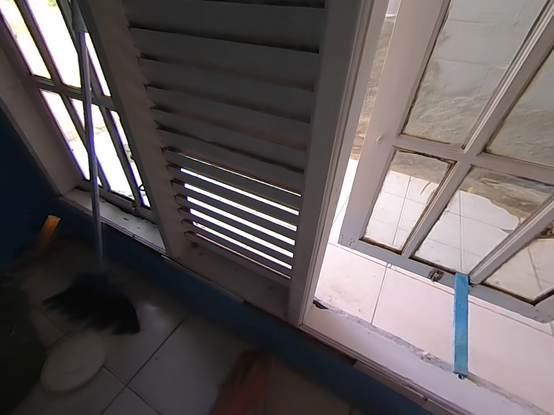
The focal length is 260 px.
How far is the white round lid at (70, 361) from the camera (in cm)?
87.9
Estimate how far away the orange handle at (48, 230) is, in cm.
83.0
